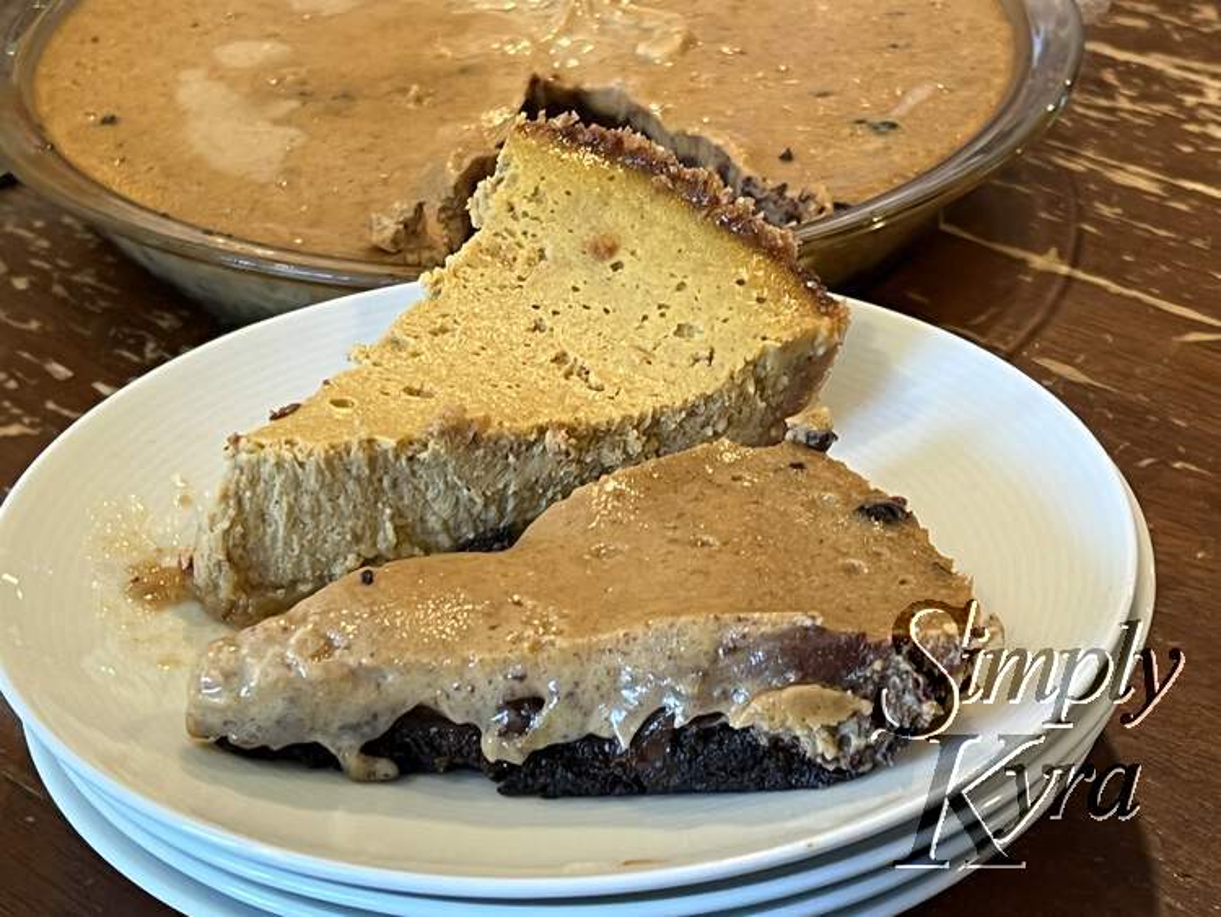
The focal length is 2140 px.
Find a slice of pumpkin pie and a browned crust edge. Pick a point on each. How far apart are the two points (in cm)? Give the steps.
Slice of pumpkin pie: pixel (624, 644), depth ≈ 30.1 cm
Browned crust edge: pixel (687, 191), depth ≈ 41.0 cm
Offset in the image plane ≈ 7.8 cm
Depth offset = 41.0 - 30.1 = 10.9 cm
Total distance = √(offset in the image plane² + depth offset²) = √(7.8² + 10.9²) = 13.4 cm
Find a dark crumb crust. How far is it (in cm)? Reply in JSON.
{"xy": [661, 746], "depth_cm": 30.2}
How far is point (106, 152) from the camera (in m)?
0.523
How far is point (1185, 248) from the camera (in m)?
0.491
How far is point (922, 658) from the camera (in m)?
0.297
